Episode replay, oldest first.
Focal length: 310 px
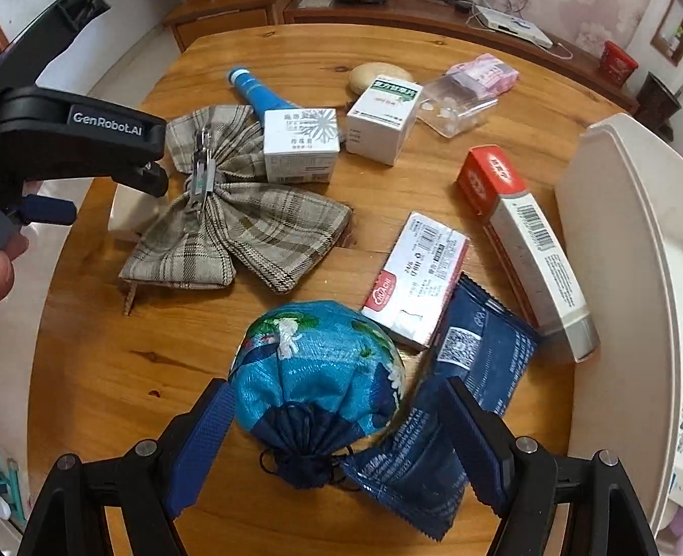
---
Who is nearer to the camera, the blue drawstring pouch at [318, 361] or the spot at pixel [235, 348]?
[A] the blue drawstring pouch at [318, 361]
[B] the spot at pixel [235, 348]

A

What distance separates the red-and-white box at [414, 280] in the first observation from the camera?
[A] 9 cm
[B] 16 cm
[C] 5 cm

B

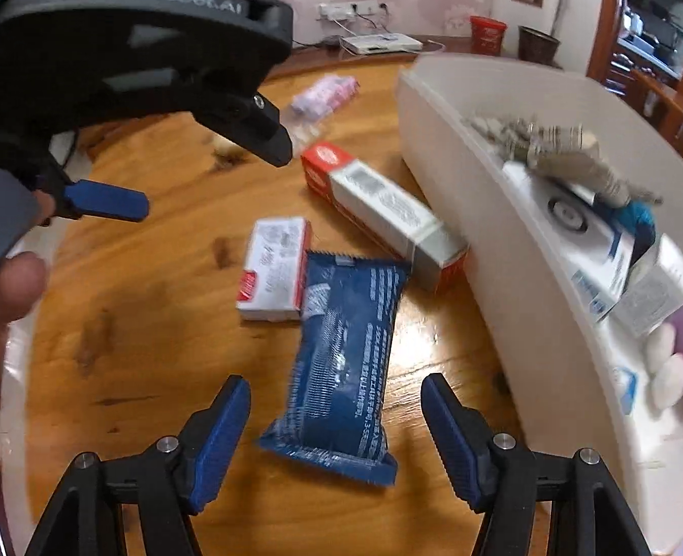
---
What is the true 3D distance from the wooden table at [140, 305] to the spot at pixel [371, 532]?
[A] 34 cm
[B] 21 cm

B

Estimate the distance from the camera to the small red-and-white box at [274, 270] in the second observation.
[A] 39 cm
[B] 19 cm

B

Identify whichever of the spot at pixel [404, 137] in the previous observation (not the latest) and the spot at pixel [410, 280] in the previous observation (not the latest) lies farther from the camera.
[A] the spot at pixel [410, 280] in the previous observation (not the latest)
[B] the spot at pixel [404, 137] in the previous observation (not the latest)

B

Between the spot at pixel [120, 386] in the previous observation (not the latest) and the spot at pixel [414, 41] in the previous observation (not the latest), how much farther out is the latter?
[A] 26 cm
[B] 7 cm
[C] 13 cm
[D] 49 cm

C

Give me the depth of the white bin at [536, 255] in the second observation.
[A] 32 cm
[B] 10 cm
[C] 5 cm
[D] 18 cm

B

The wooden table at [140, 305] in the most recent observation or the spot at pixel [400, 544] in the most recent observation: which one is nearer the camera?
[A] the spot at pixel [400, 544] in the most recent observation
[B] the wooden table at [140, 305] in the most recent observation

A

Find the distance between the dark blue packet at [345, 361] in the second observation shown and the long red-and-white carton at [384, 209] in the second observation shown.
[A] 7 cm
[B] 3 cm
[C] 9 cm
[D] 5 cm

C

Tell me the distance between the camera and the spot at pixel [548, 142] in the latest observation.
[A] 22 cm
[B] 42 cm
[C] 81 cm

A

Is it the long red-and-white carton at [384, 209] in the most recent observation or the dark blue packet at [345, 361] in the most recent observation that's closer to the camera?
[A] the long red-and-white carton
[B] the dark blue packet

B

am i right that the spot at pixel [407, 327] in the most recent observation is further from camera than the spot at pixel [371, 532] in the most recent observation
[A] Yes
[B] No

A

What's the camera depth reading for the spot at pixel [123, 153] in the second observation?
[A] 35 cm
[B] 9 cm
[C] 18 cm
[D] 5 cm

A

